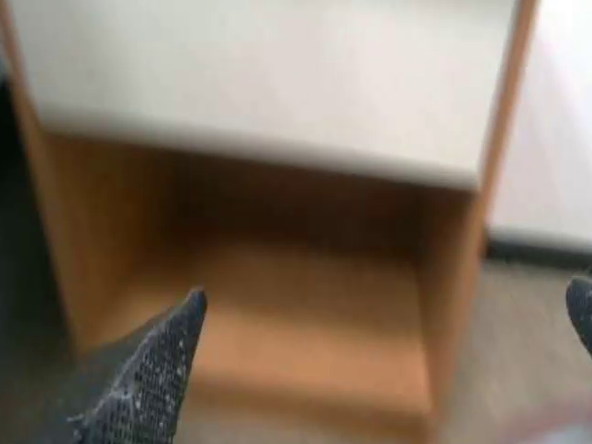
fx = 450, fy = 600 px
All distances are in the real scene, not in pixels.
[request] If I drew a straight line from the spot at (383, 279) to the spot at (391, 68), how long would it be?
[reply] 309 mm.
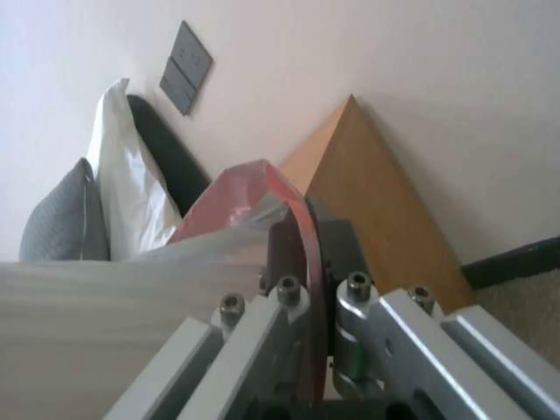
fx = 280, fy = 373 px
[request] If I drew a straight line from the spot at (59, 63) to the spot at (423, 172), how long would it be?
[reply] 1081 mm.
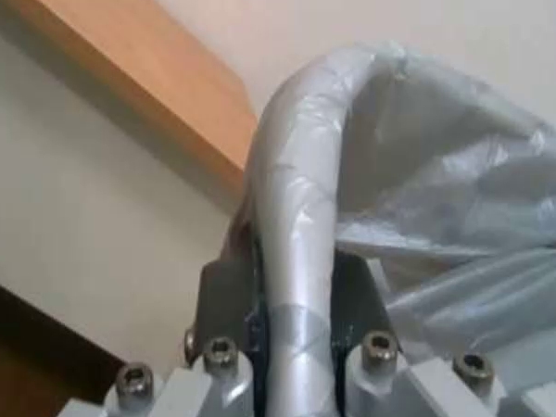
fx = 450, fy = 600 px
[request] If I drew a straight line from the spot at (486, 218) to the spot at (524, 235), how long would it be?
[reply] 20 mm.
